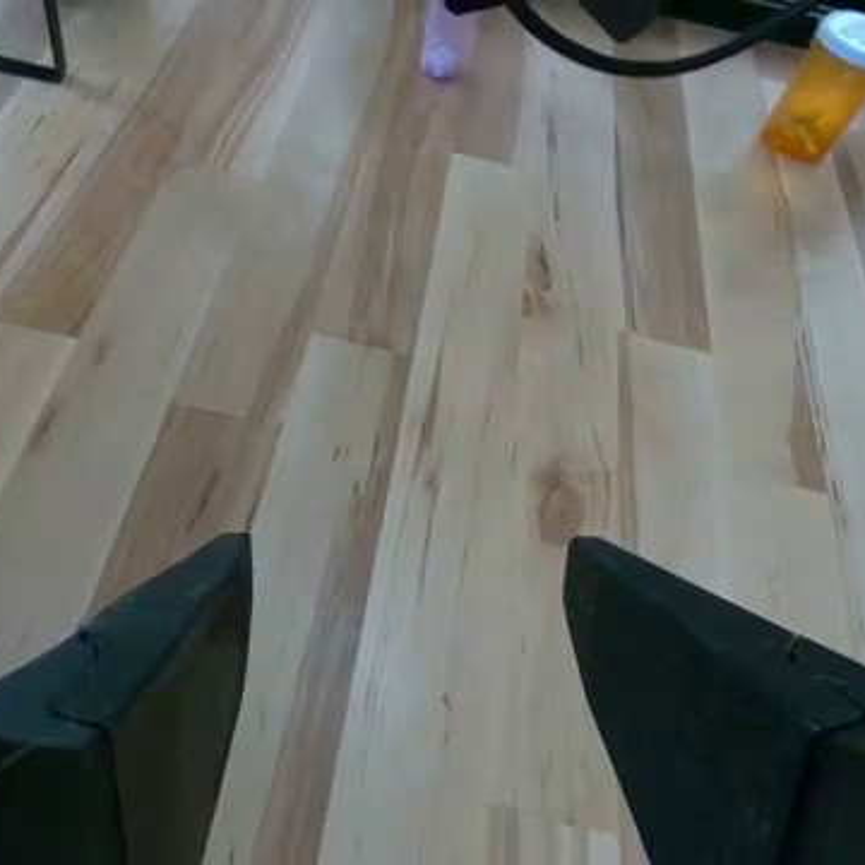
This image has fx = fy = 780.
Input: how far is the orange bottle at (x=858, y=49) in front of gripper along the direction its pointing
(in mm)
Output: The approach-axis offset between the TCP and the orange bottle at (x=858, y=49) is 350 mm.
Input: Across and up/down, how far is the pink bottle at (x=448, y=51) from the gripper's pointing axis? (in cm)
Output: The alignment correction needed for the pink bottle at (x=448, y=51) in the gripper's own frame is 4.1 cm right and 11.2 cm up.
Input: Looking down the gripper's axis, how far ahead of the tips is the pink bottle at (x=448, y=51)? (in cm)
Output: The forward offset of the pink bottle at (x=448, y=51) from the gripper's fingertips along the gripper's pointing direction is 38.8 cm.
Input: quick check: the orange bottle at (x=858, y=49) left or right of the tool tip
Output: Relative to the end effector, the orange bottle at (x=858, y=49) falls on the right.
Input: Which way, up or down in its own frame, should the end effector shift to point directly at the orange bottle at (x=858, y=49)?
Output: In the gripper frame, the vertical direction toward the orange bottle at (x=858, y=49) is up.
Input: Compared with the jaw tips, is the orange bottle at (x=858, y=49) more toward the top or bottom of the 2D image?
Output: The orange bottle at (x=858, y=49) is nearer the top of the 2D image than the jaw tips.
